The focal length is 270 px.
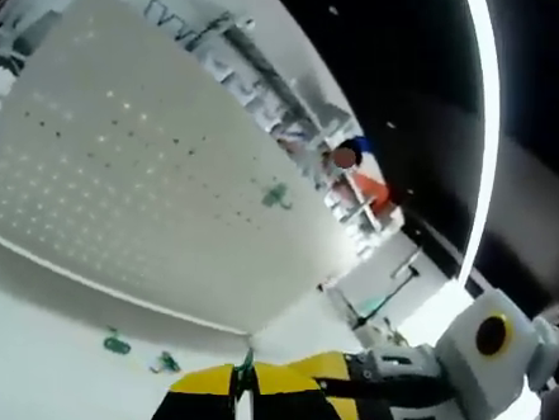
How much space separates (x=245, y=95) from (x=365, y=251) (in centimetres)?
404.2

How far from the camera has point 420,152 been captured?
10.267 ft

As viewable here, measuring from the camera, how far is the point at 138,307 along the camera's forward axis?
0.420 meters

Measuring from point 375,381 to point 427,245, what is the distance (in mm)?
6122

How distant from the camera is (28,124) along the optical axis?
7.80 inches

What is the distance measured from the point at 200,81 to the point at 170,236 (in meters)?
0.232

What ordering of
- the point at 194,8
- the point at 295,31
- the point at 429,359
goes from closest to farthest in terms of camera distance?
the point at 429,359 → the point at 194,8 → the point at 295,31

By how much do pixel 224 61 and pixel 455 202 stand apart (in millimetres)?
3338

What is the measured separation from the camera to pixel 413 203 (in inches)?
174.71

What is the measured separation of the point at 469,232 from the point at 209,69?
13.218 feet

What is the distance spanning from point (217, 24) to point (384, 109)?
2123 mm

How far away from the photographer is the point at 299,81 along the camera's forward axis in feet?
9.752

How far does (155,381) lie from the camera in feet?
1.049

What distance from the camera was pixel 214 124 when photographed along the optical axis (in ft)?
1.066

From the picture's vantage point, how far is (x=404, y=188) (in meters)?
4.286

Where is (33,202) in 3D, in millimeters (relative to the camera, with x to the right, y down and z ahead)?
(-319, -21, 245)

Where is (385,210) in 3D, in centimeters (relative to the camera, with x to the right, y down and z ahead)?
(201.1, -3.6, 480.2)

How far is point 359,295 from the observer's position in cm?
495.4

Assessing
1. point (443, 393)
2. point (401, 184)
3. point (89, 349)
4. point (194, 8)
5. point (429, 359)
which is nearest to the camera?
point (443, 393)

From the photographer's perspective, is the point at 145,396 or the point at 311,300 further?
the point at 311,300

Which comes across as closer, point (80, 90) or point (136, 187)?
point (80, 90)

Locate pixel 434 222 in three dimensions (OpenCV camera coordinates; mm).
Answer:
(2802, 152, 4278)

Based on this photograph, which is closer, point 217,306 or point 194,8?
point 217,306
